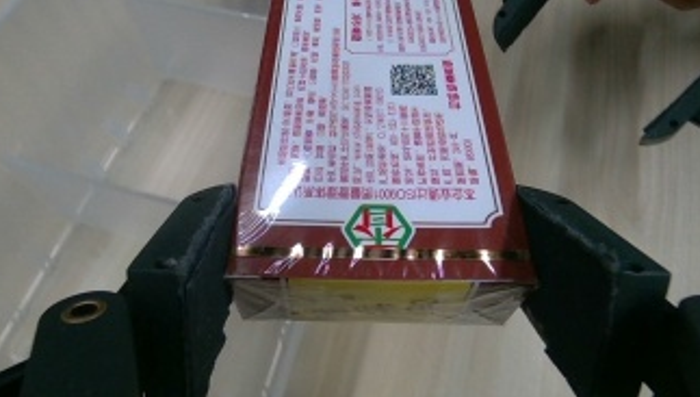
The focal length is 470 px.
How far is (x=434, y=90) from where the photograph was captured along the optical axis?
0.112 metres

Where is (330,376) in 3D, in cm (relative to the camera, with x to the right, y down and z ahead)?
(-0.8, 7.5, 20.1)

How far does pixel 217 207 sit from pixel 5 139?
15.8cm

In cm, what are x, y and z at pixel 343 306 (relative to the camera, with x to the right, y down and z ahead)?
(-0.1, 2.1, 9.3)

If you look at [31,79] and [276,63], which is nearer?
[276,63]

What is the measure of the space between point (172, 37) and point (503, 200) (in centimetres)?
21.5

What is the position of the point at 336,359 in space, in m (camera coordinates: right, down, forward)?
(-0.006, 0.069, 0.204)

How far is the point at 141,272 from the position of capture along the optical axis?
67mm

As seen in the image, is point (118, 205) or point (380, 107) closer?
point (380, 107)

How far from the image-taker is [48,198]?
0.690 feet

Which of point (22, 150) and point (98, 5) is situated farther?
point (98, 5)

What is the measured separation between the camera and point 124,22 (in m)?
0.236

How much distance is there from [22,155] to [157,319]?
17.5 cm

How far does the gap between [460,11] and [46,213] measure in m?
0.202

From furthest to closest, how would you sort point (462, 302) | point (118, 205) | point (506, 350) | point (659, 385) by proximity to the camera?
point (506, 350), point (118, 205), point (462, 302), point (659, 385)

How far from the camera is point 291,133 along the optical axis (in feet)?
0.329

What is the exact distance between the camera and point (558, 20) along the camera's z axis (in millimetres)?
308

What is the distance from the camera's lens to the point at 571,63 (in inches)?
11.42

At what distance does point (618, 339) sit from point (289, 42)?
0.327 ft

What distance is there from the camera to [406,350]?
0.207 meters

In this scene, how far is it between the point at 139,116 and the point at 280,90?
186 millimetres

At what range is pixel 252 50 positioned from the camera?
0.238m

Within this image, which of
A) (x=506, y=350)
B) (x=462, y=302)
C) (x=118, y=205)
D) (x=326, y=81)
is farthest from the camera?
(x=506, y=350)
